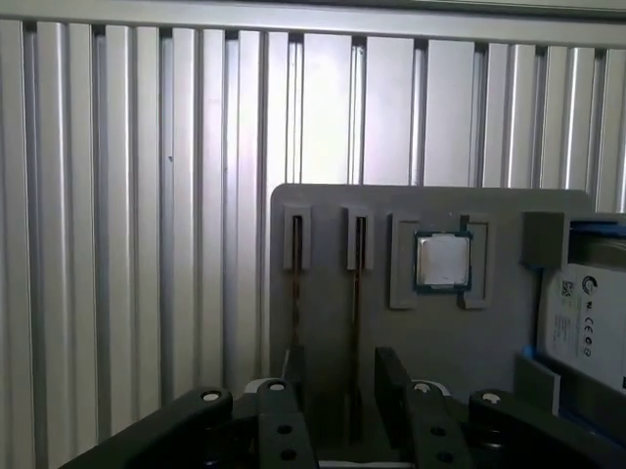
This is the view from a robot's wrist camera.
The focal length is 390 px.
I'd like the distance from the camera to the grey holder block at pixel <489, 343>. Give it in inches. Digits only.

9.8

Distance of the silver hard drive at pixel <587, 322> from the lens? Give it in inches. Digits only.

8.1

Estimate depth: the bare processor chip at pixel <444, 261>. Give it in inches. Digits only.

9.1

Which is closer: the spot at <199, 409>, the spot at <65, 351>?

spot at <199, 409>

distance camera the spot at <289, 23>
Give it in inches. Digits only.

9.3

Can you estimate how far the spot at <462, 421> is from the grey holder block at pixel <489, 343>? Give it in inches. Digits only.

6.2

Which one is more in the foreground, the spot at <469, 241> or the spot at <527, 419>?

spot at <527, 419>

From the camera, how far is the spot at <462, 421>? Give it in inches. Digits only.

4.3

